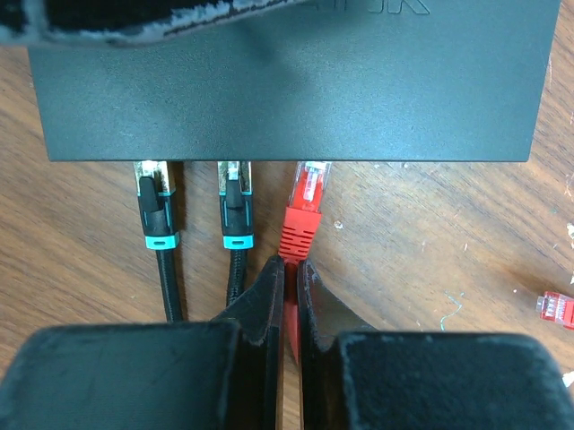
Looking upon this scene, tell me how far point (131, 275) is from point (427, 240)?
0.419 ft

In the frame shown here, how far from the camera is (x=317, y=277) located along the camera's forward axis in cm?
11.5

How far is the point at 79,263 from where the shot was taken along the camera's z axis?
0.146m

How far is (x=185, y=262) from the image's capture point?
149 mm

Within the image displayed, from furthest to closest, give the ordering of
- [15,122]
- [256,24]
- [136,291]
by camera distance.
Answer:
[136,291] > [15,122] > [256,24]

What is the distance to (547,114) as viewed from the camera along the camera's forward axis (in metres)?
0.139

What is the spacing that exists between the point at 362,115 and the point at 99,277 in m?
0.125

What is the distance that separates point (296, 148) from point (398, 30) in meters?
0.046

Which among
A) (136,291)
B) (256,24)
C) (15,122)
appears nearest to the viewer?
(256,24)

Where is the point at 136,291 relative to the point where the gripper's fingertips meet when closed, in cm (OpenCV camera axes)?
(-6.7, 1.3, 0.2)

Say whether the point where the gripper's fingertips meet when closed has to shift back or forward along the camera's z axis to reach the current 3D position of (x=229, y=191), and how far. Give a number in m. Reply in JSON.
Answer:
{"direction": "back", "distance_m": 0.022}

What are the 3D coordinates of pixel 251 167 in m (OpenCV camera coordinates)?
(-0.017, -0.021, 0.139)

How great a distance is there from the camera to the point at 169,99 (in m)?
0.106

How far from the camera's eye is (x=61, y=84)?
103 millimetres

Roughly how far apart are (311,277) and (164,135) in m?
0.064

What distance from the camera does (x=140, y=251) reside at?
0.480 ft

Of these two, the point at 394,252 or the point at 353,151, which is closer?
the point at 353,151

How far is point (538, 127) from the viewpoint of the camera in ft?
0.462

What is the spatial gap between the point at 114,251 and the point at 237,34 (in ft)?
0.324

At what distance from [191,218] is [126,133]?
0.147 ft

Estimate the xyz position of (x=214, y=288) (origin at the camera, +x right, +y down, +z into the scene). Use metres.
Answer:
(-0.034, 0.029, 0.153)

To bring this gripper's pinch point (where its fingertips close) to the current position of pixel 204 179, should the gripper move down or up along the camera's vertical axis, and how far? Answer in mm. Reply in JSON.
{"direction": "up", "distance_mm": 34}

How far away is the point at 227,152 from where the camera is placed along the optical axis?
4.40 inches

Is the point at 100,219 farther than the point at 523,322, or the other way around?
the point at 523,322

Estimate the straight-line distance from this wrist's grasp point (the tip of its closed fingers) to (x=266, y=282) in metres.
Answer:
0.041

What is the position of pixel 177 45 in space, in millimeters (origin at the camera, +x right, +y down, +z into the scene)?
(-34, -51, 101)

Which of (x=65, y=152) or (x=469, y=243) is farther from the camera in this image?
(x=469, y=243)
